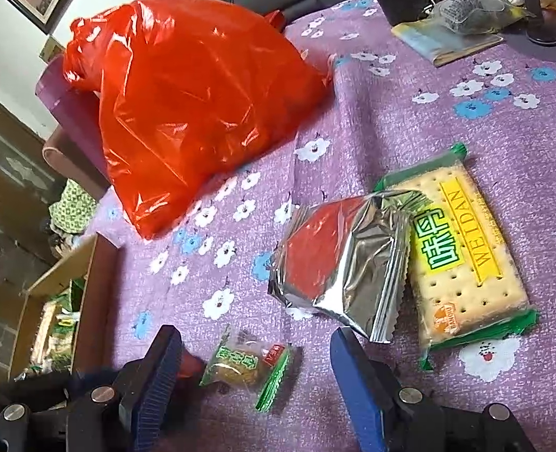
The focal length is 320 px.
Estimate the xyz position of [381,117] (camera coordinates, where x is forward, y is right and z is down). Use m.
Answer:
(0.222, 0.078, -0.081)

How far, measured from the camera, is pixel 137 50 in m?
0.220

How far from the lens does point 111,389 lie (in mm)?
72

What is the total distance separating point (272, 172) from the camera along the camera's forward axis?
25.8 cm

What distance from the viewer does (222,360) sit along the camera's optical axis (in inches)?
6.24

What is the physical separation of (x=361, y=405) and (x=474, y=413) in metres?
0.034

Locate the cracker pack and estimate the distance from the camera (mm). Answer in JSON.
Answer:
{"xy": [465, 254], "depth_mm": 120}

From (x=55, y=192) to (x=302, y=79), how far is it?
339.8 centimetres

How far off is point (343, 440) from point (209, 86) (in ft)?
0.871

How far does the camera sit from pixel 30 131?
249.0 centimetres

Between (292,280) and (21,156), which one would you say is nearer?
(292,280)

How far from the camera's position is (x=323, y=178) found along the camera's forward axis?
0.220 metres

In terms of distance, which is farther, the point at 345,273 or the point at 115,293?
the point at 115,293

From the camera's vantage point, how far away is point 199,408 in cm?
16.9

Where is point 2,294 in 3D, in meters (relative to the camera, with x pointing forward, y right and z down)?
(2.085, -2.542, 0.590)

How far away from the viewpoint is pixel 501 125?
0.157m

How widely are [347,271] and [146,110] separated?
0.716 feet

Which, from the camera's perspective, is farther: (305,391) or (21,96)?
(21,96)
